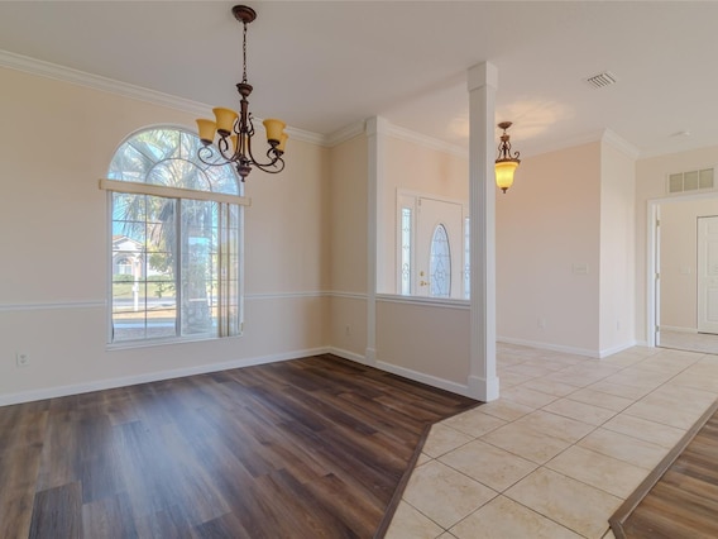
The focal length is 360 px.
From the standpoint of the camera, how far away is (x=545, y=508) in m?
1.91

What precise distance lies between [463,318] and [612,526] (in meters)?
1.98

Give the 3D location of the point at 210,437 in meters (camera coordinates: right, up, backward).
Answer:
(-1.11, -1.25, -2.68)

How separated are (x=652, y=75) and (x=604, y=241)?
2.23 m

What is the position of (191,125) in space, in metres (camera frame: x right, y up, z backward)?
(-1.94, 1.66, -4.14)

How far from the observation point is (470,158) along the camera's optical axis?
3.49 m

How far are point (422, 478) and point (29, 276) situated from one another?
12.5 feet

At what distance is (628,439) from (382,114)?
4.03 meters

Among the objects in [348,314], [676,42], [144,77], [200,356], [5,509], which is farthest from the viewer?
[348,314]

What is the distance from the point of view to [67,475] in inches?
85.7

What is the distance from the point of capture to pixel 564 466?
2309mm

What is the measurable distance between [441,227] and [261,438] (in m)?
4.07

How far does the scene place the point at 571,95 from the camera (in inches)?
153

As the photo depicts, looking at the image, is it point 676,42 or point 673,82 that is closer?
point 676,42

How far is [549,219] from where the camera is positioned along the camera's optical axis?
18.0 ft

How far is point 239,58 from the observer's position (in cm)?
321

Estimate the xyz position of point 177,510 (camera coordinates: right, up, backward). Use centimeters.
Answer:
(-95, -126, -187)

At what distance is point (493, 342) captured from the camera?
11.2 feet

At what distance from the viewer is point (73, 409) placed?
3.13 meters

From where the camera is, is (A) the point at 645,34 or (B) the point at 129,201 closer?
(A) the point at 645,34

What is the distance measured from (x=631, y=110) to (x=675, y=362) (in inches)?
128

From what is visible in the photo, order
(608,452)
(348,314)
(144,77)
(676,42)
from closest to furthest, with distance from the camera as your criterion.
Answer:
(608,452) → (676,42) → (144,77) → (348,314)

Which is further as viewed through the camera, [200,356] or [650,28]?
[200,356]
